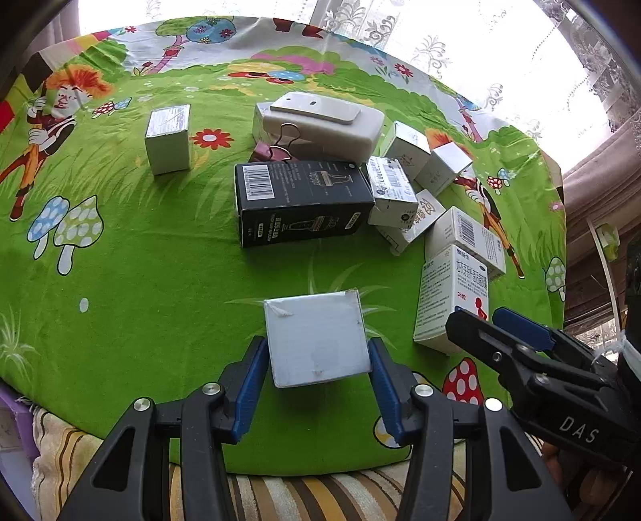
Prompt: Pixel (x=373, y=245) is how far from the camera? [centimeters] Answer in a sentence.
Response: That's 18.3 centimeters.

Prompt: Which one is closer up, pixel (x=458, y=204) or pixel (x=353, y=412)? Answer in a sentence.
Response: Pixel (x=353, y=412) sits closer.

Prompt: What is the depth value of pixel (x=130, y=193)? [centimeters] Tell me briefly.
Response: Roughly 14.2 centimeters.

